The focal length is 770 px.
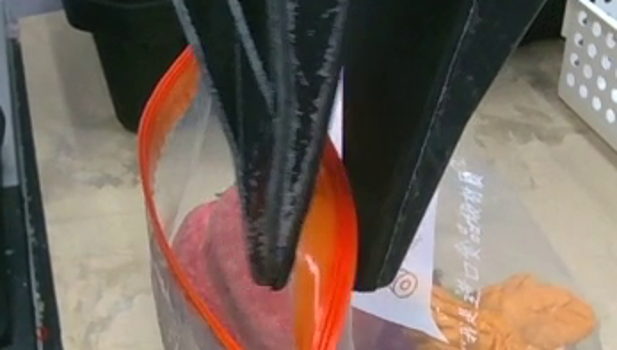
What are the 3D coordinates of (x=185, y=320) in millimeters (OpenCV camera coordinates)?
(-27, 32, 166)

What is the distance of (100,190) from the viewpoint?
1.604 feet

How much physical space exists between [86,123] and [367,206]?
42.9 centimetres

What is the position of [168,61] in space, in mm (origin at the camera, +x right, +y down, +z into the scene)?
(-86, -69, 478)

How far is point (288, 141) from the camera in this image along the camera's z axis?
0.417 ft

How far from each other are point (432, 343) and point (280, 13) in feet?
0.425

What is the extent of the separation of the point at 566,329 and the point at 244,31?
16.6 cm

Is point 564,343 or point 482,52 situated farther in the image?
point 564,343

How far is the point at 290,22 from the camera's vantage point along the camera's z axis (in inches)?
4.57

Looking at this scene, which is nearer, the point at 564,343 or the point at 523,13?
the point at 523,13

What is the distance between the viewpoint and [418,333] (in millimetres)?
215

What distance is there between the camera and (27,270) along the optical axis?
17.08 inches

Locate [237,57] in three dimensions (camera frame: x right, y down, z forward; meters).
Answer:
(-0.012, -0.019, 0.129)

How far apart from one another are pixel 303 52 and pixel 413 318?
0.116 meters

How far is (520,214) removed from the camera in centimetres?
45.7

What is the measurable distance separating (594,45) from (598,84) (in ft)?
0.083

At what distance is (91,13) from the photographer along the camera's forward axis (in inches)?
18.09

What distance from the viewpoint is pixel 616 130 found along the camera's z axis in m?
0.493

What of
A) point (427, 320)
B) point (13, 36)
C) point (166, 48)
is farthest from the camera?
point (13, 36)

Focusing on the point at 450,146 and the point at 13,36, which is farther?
the point at 13,36

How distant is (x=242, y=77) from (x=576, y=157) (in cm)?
41.6

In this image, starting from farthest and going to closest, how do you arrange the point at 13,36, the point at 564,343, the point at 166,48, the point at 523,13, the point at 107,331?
the point at 13,36 → the point at 166,48 → the point at 107,331 → the point at 564,343 → the point at 523,13

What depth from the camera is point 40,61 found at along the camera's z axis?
610 millimetres
